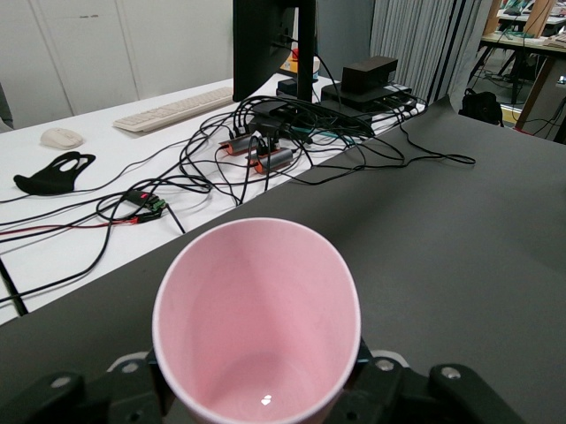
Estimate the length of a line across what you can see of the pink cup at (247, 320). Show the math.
True size ≈ 6.6 cm
Endpoints: (153, 319), (360, 322)
Size in pixels = √((360 − 153)² + (322 − 319)²) = 207 px
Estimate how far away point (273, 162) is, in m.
0.768
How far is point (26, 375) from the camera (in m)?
0.387
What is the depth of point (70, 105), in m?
1.916
